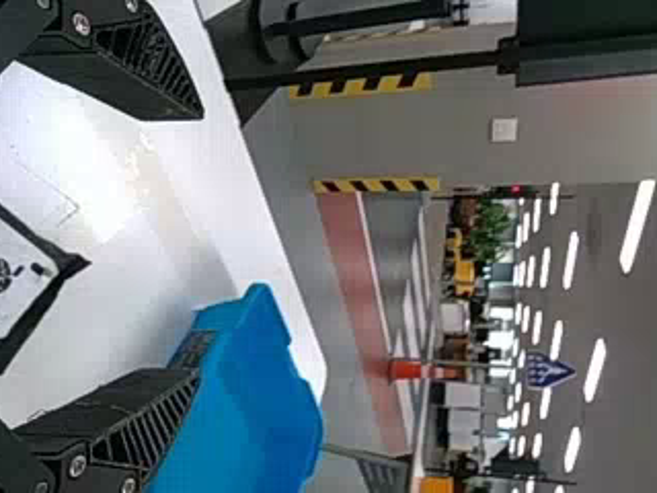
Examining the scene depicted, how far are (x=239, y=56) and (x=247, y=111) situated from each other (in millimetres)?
244

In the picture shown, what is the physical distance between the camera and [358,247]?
3890mm

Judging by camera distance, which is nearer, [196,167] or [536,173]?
[196,167]

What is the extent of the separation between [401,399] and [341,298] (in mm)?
3013

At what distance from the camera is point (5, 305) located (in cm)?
30.9

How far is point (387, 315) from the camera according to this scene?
4.951 metres

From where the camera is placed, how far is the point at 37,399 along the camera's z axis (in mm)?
336

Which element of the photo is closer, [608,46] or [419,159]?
[608,46]

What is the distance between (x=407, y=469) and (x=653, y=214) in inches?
145.85

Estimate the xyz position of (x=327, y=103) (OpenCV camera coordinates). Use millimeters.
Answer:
(-2, -786, 2446)

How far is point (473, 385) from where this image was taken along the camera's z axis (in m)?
8.252

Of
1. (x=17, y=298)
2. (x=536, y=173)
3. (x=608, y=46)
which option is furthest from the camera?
(x=536, y=173)

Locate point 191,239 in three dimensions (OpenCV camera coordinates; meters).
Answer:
(-0.149, -0.008, 0.503)

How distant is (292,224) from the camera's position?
2.595 metres

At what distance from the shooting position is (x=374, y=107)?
2391 mm

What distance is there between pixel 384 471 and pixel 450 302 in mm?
6938

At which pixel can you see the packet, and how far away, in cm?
(23,276), 32.2 cm

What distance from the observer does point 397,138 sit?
2.475 m
